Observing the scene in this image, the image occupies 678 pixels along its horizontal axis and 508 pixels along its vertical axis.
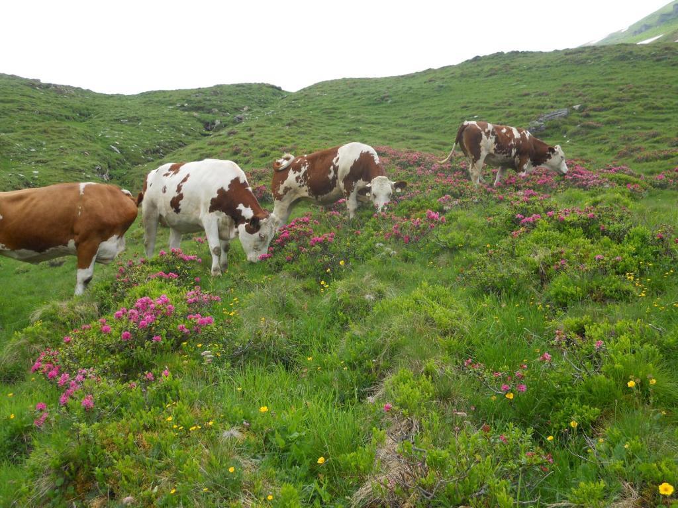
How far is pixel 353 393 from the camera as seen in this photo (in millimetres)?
4145

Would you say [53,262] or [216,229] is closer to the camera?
[216,229]

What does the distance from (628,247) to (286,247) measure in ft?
21.5

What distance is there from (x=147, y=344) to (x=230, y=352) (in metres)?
0.97

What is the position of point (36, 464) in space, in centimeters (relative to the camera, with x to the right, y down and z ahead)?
(-233, 163, 300)

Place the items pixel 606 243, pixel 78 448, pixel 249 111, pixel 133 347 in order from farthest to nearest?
pixel 249 111, pixel 606 243, pixel 133 347, pixel 78 448

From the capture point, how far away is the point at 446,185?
13.2 m

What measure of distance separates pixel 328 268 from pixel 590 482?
6.20 metres

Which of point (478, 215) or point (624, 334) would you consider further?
point (478, 215)

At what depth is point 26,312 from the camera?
8938mm

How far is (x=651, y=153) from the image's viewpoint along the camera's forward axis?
58.9 feet

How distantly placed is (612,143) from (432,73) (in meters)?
43.9

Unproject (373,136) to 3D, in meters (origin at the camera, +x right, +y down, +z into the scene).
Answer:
(2.78, -9.40, 31.14)

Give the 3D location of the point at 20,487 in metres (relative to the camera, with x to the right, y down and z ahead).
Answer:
(-2.41, 1.77, 2.94)

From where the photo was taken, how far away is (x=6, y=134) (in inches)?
1324

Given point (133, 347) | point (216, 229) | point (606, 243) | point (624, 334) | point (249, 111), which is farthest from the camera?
point (249, 111)

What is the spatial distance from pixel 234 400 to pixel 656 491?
10.6 feet

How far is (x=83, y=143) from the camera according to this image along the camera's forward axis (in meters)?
34.5

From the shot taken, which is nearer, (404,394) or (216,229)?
(404,394)

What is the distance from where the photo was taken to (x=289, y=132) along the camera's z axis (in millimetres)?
32688

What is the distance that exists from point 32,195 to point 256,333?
6589 millimetres

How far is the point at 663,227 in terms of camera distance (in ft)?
20.7

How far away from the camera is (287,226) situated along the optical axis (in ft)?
33.5
